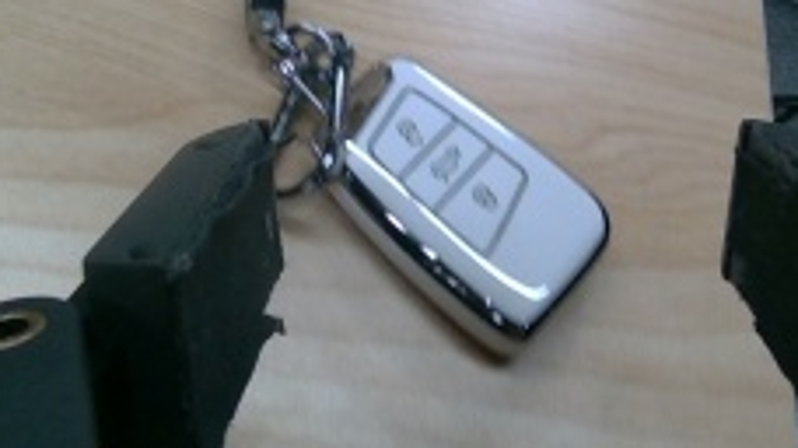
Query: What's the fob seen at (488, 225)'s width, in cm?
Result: 3.9 centimeters
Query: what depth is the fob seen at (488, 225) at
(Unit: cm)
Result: 15.5 centimeters
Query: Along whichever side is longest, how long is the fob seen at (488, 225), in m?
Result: 0.061 meters
